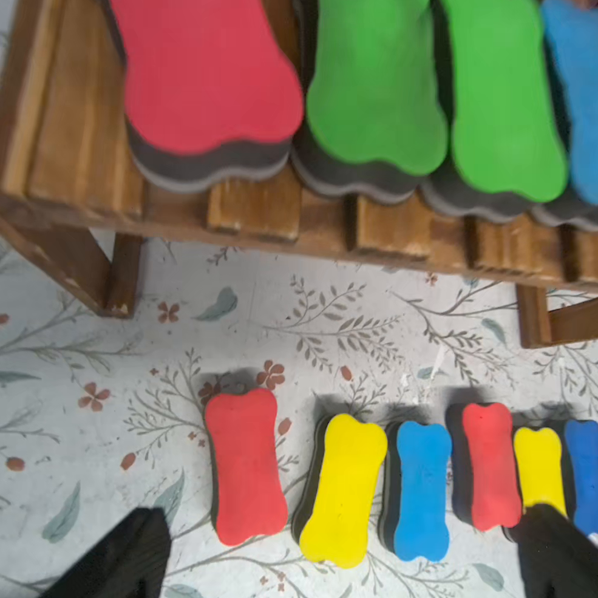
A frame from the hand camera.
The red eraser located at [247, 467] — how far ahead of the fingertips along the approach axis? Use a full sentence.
Measured along the approach axis, the fingertips are short of the red eraser located at [247, 467] by 3.5 inches.

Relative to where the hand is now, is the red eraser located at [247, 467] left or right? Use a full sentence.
To center on the red eraser located at [247, 467], the arm must translate left.

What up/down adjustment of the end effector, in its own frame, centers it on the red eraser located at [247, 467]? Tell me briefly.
Go 3.2 inches down.

